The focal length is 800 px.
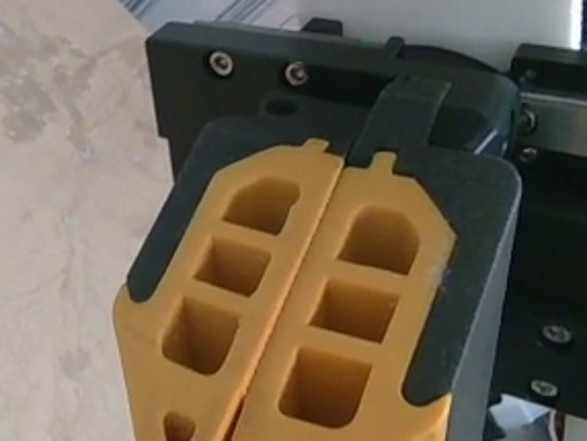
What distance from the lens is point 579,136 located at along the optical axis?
5.60 inches

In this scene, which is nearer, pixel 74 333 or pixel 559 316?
pixel 559 316

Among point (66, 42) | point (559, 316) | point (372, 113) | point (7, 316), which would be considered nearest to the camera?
point (372, 113)

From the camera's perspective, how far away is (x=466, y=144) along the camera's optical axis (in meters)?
0.13

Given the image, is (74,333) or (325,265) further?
(74,333)

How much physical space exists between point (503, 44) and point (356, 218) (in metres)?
0.05

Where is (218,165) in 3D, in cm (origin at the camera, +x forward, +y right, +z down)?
(13.1, -1.2, -0.9)

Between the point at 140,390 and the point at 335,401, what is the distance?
2.7 centimetres

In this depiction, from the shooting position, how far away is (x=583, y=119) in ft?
0.46

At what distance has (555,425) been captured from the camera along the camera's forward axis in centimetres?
83.0

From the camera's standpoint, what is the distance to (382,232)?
0.12 meters

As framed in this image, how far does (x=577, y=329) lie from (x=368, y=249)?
53 mm

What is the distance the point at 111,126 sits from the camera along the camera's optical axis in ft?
1.88

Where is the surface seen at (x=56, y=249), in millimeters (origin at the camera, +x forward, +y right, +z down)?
(473, -144, 18)

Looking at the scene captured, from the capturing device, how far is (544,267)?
154mm

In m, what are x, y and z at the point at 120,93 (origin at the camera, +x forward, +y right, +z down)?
(0.600, -0.133, -0.098)

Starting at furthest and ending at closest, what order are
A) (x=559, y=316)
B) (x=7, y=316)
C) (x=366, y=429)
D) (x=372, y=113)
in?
(x=7, y=316)
(x=559, y=316)
(x=372, y=113)
(x=366, y=429)

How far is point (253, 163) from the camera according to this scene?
0.425ft

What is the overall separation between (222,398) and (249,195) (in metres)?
0.03

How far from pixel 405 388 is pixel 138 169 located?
0.49m

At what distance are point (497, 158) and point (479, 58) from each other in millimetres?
38

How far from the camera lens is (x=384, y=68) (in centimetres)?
14.2

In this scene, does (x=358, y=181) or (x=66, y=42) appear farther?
(x=66, y=42)
